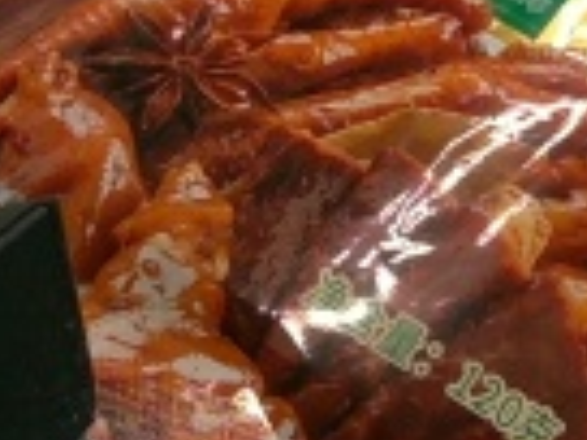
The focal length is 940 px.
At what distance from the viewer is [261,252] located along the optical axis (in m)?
0.15

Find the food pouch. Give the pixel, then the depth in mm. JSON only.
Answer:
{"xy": [386, 170], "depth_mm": 153}

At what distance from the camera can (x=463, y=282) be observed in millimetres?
142

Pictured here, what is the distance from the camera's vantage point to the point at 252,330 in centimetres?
14.5

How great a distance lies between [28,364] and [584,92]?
107mm

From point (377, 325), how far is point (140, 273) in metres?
0.04

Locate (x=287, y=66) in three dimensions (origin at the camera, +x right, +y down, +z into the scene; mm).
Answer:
(0, -26, 167)

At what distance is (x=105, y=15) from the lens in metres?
0.18

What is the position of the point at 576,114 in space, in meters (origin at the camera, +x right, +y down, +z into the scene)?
(0.048, -0.018, 0.155)

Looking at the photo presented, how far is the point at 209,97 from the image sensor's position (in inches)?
6.57

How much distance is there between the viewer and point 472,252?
0.14 m

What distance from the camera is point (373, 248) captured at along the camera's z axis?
0.481ft

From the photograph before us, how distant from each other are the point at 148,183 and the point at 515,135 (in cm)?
6.1

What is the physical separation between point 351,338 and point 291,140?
0.04 meters

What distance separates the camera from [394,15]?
17.0 centimetres
